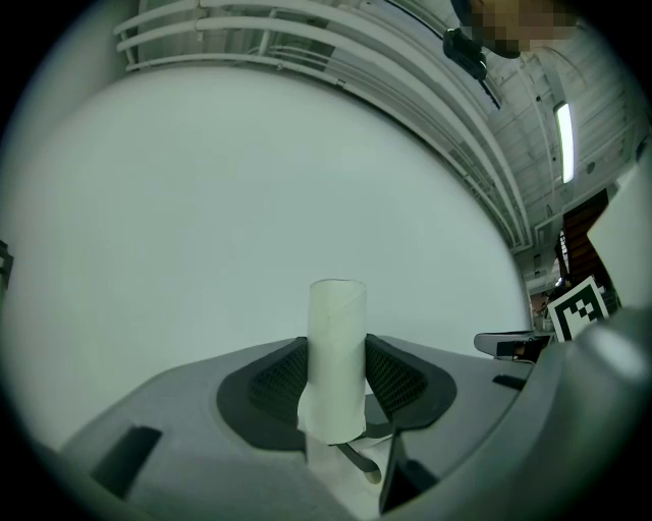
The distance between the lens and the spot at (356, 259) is 12.6 inches.
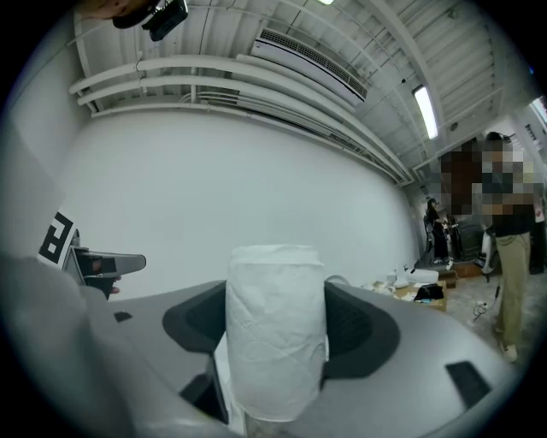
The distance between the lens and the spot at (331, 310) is 2.6 inches.
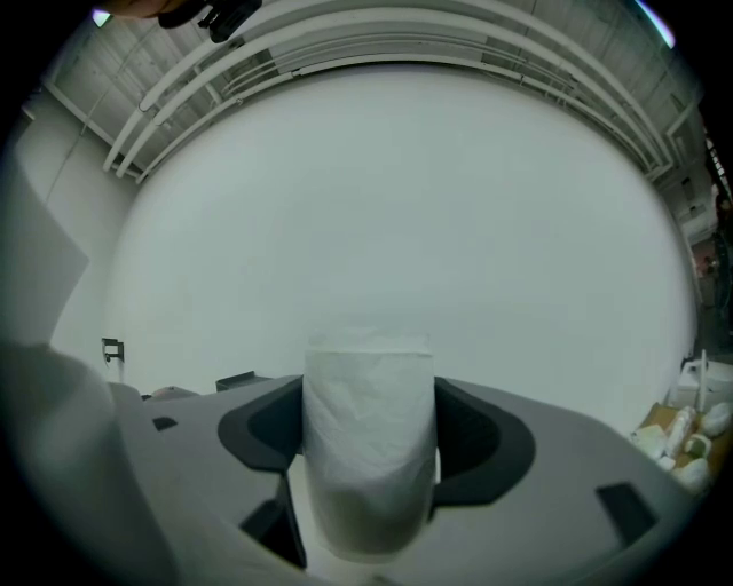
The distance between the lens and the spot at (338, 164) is 13.7 inches.
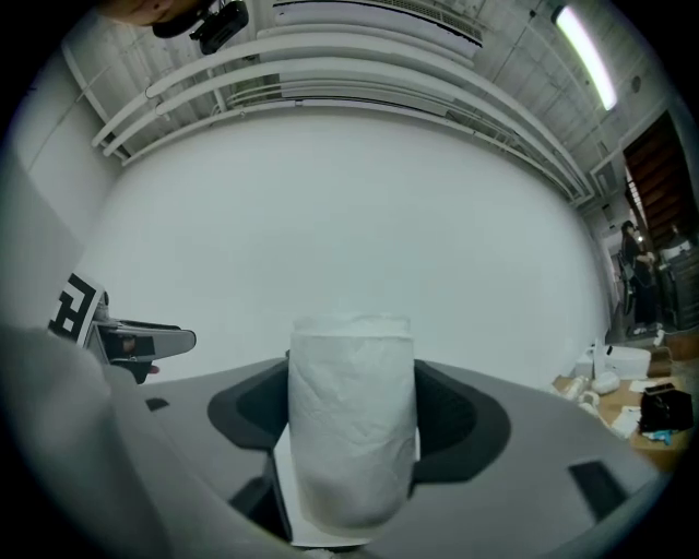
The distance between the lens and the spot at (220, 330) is 17.9 inches.
